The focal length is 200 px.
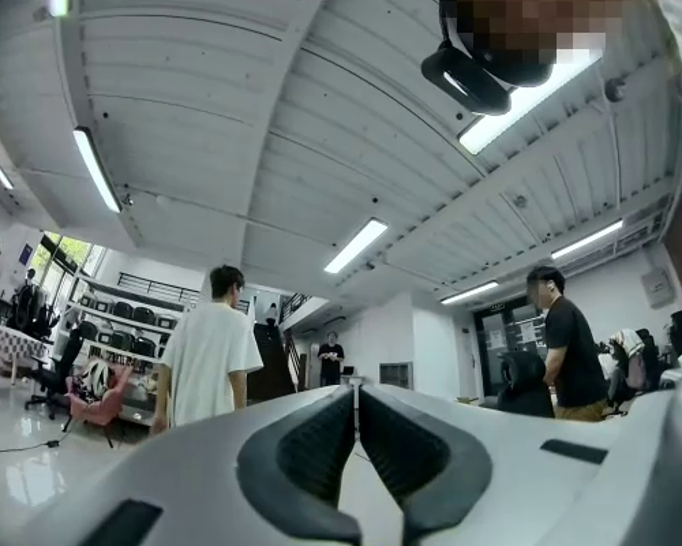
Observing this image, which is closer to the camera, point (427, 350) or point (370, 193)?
point (370, 193)

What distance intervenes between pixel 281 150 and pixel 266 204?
731mm

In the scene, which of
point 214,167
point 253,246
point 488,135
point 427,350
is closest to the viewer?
point 488,135

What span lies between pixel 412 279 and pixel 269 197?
2.847 meters

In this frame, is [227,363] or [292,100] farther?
[292,100]

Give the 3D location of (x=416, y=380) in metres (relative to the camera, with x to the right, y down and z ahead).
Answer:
(1.371, 1.955, 3.311)

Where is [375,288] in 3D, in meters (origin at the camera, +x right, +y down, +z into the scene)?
(0.716, 0.323, 4.179)

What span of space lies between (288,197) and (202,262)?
7.154 feet

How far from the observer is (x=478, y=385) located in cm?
404.7

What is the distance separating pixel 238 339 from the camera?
90.0cm

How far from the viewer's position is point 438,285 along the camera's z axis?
13.177 feet

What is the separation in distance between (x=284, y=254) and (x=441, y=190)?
239.1cm

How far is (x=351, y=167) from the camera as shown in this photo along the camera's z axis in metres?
1.817

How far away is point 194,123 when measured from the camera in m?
1.355

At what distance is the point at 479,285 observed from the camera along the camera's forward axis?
122.88 inches

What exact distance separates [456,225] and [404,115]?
1597 mm

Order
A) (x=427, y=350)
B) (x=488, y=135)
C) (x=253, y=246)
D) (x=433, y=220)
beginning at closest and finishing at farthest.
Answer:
(x=488, y=135), (x=433, y=220), (x=253, y=246), (x=427, y=350)

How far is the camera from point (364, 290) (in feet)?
13.895

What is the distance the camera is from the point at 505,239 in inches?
99.26

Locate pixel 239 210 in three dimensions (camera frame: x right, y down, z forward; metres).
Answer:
(-1.115, -0.688, 2.117)

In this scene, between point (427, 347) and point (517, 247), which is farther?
point (427, 347)

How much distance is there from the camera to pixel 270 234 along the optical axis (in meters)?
2.773

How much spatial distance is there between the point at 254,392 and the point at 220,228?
13.543ft
